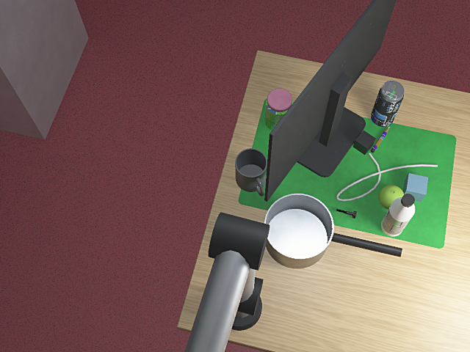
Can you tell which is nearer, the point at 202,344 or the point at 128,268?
the point at 202,344

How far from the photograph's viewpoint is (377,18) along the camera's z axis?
1.52 meters

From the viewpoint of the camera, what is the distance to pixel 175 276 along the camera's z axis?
2.45 metres

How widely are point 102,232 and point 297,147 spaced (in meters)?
1.23

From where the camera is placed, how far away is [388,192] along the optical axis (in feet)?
5.33

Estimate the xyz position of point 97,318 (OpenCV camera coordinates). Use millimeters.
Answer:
(-518, 537, 2382)

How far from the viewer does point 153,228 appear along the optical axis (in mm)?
2529

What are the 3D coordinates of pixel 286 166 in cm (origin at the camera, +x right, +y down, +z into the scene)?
(12.7, -2.3, 155.8)

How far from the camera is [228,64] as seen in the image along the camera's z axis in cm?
285.1

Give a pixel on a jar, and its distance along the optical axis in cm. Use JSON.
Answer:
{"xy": [277, 106], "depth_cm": 166.4}

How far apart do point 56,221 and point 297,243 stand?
50.14 inches

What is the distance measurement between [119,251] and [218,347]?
1.50 meters

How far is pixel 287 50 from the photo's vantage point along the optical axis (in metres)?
2.88

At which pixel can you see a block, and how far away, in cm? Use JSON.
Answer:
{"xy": [416, 186], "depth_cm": 163.9}

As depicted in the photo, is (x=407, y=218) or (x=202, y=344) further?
(x=407, y=218)

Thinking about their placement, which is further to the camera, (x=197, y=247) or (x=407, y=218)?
(x=197, y=247)

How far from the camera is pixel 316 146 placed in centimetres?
173.7

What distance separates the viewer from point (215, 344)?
41.22 inches

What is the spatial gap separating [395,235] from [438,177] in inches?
8.43
